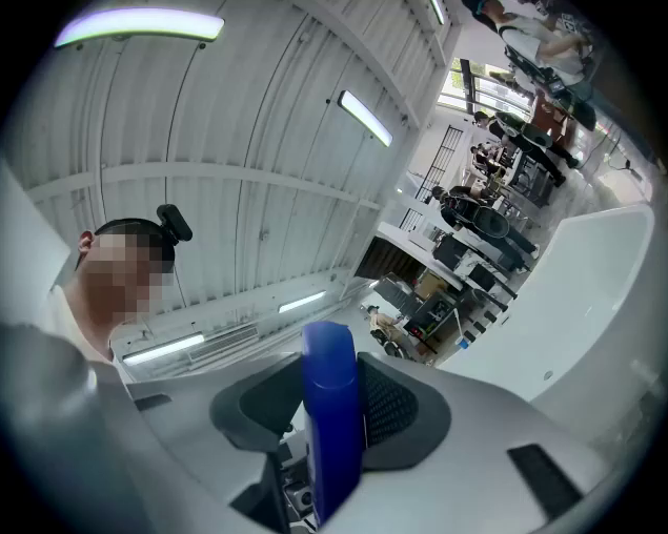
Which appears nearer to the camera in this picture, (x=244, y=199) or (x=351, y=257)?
(x=244, y=199)

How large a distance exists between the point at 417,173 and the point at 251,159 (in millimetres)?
9049

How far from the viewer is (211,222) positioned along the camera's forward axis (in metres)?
1.34

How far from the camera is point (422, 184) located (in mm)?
7456

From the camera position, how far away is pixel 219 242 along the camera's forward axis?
151.1 centimetres

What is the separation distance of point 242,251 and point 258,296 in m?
0.81

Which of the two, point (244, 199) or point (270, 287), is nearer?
point (244, 199)

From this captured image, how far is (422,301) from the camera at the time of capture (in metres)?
3.01

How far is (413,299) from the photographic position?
10.620ft

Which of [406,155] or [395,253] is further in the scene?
[395,253]

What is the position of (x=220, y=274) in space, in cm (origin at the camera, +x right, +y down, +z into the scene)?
(-141.0, 8.8, 172.4)

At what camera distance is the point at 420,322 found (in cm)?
293.5

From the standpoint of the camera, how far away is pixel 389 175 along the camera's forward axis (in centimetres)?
299.8

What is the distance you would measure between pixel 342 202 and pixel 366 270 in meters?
2.30

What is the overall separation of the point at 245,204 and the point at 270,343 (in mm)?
2504

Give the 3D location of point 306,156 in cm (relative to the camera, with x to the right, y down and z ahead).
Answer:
(-31.9, -131.8, 166.3)

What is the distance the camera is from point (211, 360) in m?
1.88
